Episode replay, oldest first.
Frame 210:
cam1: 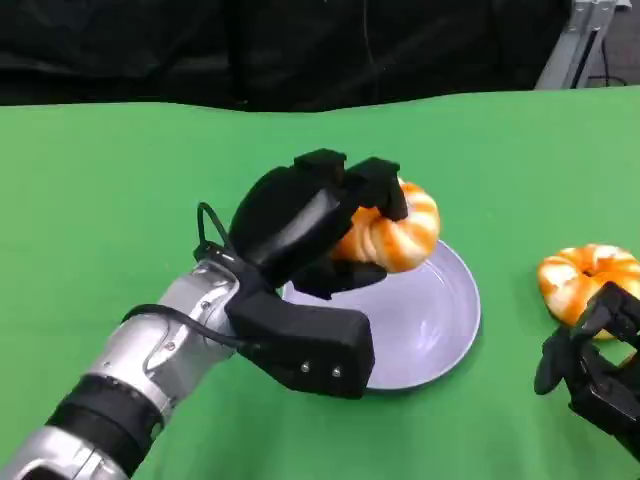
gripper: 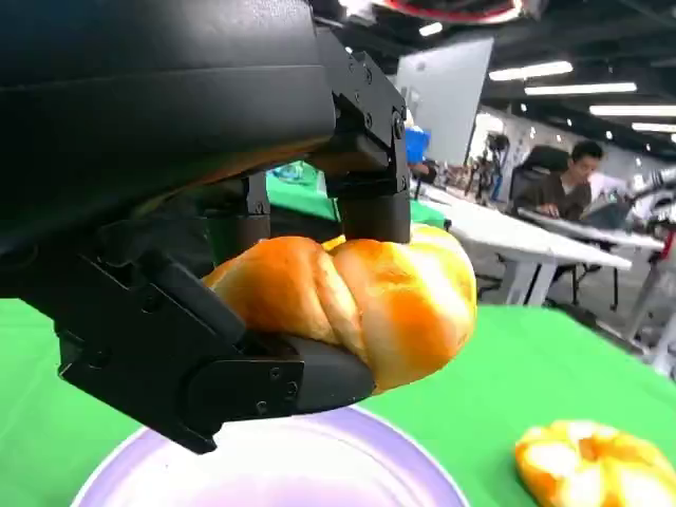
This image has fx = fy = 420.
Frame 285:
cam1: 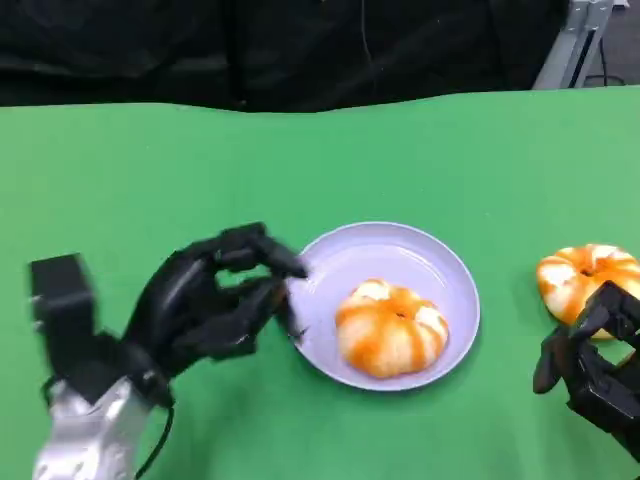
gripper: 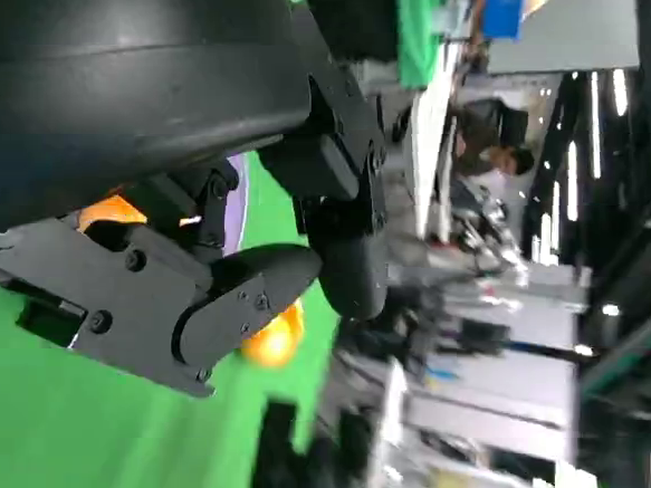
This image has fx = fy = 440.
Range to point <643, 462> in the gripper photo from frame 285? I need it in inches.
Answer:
129.8
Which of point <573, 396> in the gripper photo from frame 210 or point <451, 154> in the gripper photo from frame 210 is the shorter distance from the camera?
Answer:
point <573, 396> in the gripper photo from frame 210
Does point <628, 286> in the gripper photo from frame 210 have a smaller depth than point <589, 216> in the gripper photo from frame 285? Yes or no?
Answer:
Yes.
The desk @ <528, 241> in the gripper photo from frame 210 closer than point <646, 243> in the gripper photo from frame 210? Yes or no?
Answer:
Yes.
